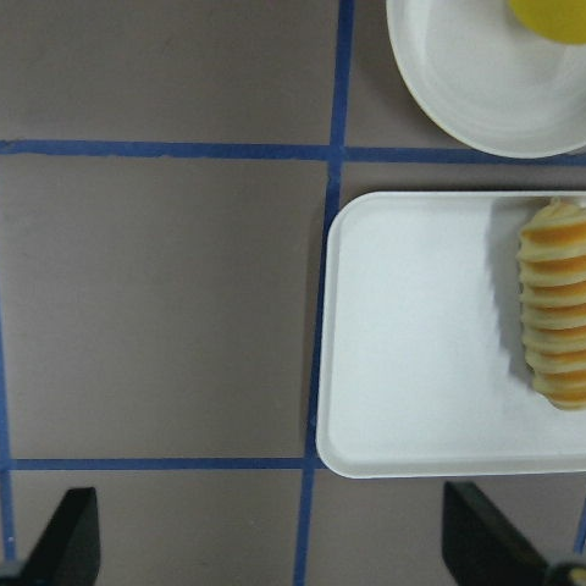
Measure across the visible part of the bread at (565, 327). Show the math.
Physical size: about 15.1 cm
Opposite edges: (565, 202), (565, 408)
Size in pixels = 408 - 202 = 206 px
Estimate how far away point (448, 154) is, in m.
0.392
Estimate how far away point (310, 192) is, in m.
0.394
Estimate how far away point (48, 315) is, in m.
0.410
